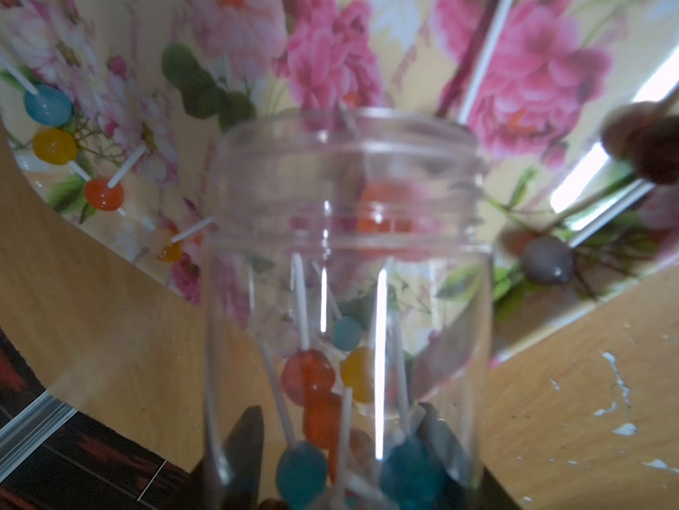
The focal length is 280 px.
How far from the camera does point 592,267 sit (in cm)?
8.3

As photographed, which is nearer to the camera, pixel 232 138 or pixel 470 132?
pixel 470 132

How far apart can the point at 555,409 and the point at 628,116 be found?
11.3 centimetres

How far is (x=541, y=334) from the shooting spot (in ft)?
0.30

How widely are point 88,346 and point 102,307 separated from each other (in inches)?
3.00

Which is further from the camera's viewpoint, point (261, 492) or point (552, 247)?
point (552, 247)

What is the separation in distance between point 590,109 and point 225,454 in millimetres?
113

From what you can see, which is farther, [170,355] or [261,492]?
[170,355]

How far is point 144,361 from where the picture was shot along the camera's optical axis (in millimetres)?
224

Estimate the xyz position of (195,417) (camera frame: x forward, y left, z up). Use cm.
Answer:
(25.2, 13.0, -13.7)

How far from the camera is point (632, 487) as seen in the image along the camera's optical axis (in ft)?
0.45

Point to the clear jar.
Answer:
[346,247]

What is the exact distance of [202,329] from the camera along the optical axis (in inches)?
6.54

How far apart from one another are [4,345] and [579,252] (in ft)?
1.79

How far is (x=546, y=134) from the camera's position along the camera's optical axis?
0.07m

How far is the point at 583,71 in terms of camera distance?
2.60 inches

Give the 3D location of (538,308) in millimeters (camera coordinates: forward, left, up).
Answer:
(92, -63, -16)

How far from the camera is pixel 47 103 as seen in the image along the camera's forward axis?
0.11m
